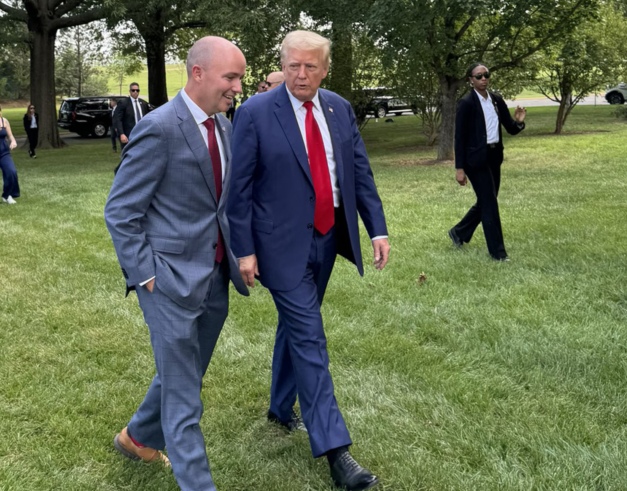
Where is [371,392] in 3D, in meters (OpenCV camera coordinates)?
(0.37, 0.95, 4.98)

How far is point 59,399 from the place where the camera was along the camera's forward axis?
16.0 feet

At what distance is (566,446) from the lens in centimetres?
416

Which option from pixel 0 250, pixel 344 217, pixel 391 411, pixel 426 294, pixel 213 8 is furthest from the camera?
pixel 213 8

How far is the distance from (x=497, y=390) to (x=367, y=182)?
1.80 meters

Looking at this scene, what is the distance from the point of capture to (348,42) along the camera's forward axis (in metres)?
22.9

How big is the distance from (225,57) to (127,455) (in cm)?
218

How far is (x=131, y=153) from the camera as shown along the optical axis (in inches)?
123

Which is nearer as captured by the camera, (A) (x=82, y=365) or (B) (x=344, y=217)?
(B) (x=344, y=217)

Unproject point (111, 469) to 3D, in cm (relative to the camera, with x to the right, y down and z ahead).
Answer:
(-105, 116, 396)

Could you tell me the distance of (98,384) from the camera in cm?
514

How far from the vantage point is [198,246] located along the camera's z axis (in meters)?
3.27

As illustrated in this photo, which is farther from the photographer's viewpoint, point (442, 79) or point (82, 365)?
point (442, 79)

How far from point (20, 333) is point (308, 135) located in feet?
11.9

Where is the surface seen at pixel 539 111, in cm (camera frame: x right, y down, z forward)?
(1116, -664, 3917)

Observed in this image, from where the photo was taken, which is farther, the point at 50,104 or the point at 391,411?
the point at 50,104

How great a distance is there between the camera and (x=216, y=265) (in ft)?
11.1

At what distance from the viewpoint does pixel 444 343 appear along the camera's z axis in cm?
594

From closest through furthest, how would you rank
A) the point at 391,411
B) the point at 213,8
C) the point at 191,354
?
the point at 191,354 < the point at 391,411 < the point at 213,8

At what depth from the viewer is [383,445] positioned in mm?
4238

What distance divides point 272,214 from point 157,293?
776mm

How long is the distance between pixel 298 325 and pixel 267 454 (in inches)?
35.5

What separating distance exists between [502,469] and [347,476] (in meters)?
0.84
